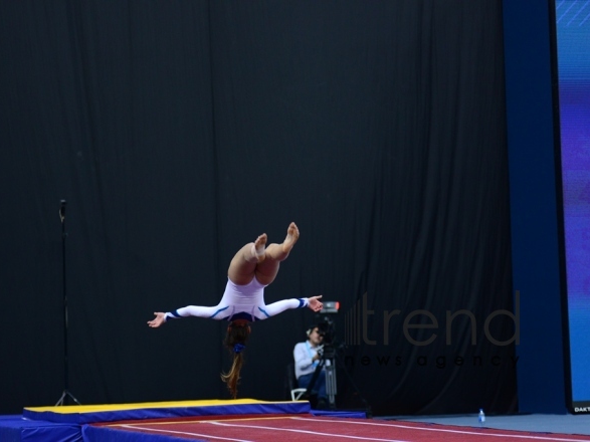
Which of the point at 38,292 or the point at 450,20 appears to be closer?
the point at 38,292

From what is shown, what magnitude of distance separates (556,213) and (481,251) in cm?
204

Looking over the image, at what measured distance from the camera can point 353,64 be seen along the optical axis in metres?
19.6

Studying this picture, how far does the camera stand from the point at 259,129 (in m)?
18.9

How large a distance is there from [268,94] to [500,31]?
288cm

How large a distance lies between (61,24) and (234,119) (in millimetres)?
2035

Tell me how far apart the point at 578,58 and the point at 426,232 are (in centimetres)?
259

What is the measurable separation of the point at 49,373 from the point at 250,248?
14.6ft

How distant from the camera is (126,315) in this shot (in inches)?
696

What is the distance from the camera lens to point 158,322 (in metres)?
12.9

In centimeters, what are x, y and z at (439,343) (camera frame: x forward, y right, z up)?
(1961, 145, -122)

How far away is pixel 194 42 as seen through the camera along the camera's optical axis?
18.5 m

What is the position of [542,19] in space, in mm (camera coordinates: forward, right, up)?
(18454, 2325, 1895)

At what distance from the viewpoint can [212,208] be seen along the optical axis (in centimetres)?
1850

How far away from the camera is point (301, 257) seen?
19.0m

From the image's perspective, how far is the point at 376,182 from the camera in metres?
19.6

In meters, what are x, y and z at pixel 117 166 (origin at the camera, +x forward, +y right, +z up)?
(17.91, -1.62, 0.50)

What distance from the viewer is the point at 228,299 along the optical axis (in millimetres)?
13773

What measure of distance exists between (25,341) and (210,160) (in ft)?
8.99
